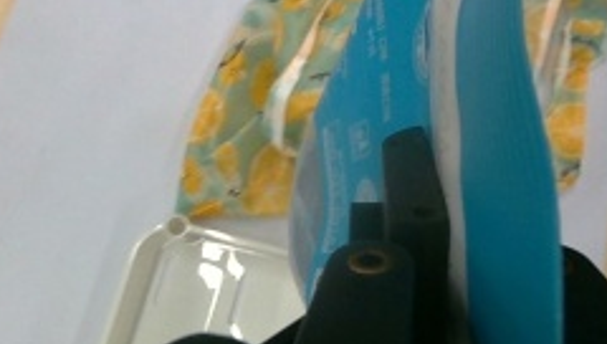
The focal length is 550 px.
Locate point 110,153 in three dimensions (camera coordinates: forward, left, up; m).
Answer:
(0.434, 0.143, 0.015)

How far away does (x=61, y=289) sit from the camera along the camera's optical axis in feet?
1.377

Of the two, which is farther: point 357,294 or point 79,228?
point 79,228

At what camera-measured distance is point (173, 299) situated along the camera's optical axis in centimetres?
41.2

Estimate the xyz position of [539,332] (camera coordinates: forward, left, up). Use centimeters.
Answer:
(6.2, -2.7, -1.9)

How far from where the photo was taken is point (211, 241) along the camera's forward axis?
1.367 ft

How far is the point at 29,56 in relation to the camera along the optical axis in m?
0.448

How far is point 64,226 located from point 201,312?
118mm

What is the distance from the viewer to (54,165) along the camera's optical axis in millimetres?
434

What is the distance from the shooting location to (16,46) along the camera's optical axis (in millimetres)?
450

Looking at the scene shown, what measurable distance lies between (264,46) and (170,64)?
79 mm

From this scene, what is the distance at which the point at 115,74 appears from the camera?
1.452 ft

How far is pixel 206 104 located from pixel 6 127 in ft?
0.507

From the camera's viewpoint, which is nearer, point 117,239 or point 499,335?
point 499,335

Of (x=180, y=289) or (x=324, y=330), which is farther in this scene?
(x=180, y=289)

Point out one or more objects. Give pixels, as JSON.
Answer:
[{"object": "pouch", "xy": [471, 89]}]

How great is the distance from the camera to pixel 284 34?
391mm

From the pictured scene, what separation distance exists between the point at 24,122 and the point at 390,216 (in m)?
0.422
